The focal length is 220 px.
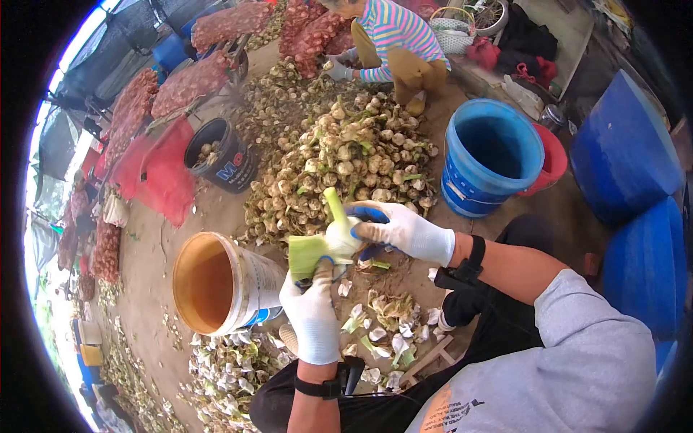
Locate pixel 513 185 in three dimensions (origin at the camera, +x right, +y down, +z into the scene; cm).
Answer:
(42.8, -10.5, 52.0)

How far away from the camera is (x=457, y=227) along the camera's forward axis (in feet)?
2.730

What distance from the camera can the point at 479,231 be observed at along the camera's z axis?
2.716 ft

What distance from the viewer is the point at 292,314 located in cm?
27.0

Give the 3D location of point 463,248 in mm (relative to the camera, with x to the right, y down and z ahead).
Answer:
(143, 37, 293)

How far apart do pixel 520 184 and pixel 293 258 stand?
0.618 metres

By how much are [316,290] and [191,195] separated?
1.277 m

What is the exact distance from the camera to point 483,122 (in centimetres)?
59.8

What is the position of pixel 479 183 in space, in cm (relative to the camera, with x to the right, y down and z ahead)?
(32.3, -10.9, 55.3)

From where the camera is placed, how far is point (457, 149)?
548mm

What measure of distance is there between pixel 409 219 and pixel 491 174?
0.375 m

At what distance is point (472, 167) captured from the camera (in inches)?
21.06

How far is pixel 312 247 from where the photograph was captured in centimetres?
30.2

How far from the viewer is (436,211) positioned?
872mm

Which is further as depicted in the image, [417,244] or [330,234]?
[330,234]

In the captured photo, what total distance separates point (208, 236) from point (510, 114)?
106.4cm

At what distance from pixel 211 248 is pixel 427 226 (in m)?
0.648

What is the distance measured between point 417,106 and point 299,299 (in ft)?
3.614

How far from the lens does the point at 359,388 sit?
0.698 metres
